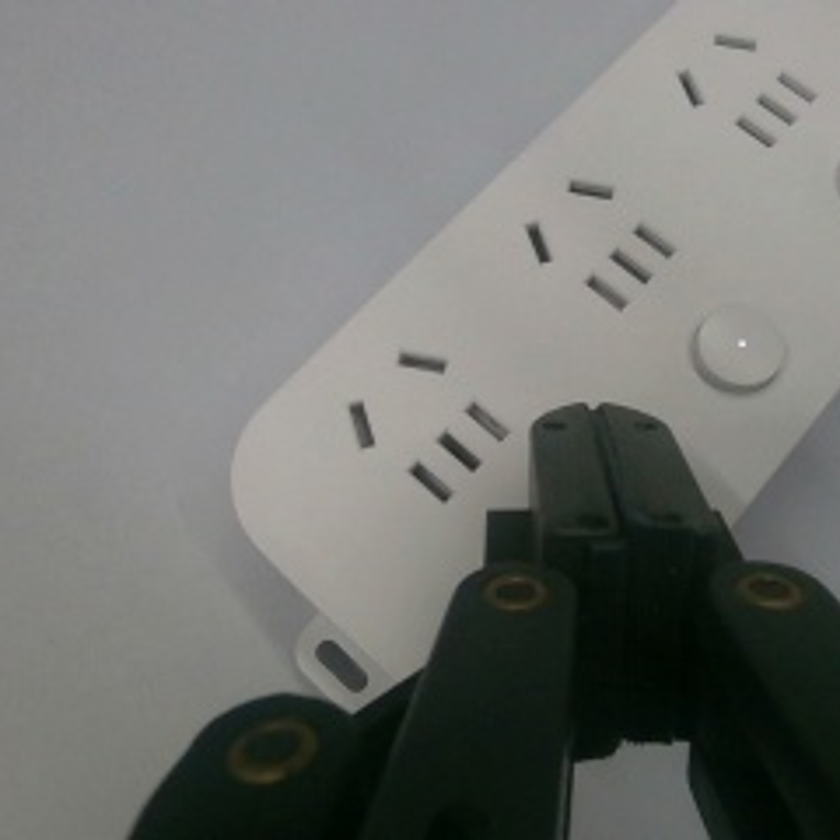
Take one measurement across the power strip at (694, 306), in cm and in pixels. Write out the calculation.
Physical span ≈ 6.6 cm
Endpoints: (536, 144), (809, 425)
Apparent span = sqrt((809 - 536)^2 + (425 - 144)^2) = 392 px
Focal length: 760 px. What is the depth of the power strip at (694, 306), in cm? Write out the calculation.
Distance from the camera = focal length * physical span / apparent span = 760 * 6.6 / 392 = 12.8 cm
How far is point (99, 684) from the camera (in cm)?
13.6
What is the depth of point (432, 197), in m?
0.165
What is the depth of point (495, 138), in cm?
17.0
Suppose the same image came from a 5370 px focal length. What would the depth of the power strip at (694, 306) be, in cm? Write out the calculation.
Distance from the camera = focal length * physical span / apparent span = 5370 * 6.6 / 392 = 90.4 cm
